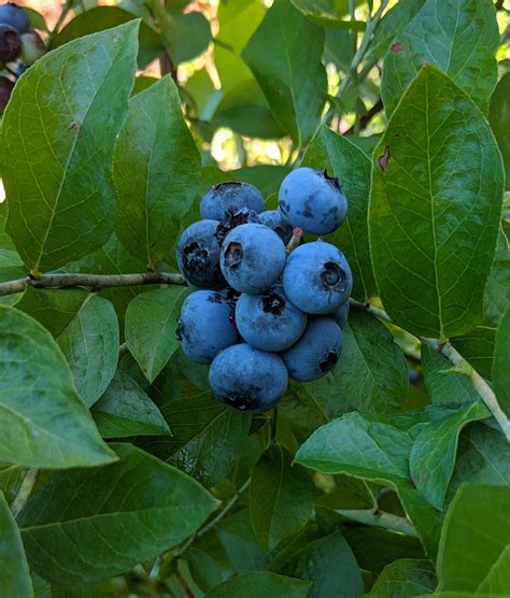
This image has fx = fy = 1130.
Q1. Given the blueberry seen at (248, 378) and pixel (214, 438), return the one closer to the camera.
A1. The blueberry seen at (248, 378)

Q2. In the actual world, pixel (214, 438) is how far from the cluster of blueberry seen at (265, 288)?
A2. 2.5 in

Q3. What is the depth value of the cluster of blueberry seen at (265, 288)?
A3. 8.9 in

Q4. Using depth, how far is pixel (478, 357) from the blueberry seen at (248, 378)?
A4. 2.2 in

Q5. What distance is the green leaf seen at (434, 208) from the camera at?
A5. 9.1 in

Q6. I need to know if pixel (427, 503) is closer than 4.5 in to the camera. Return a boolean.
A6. False

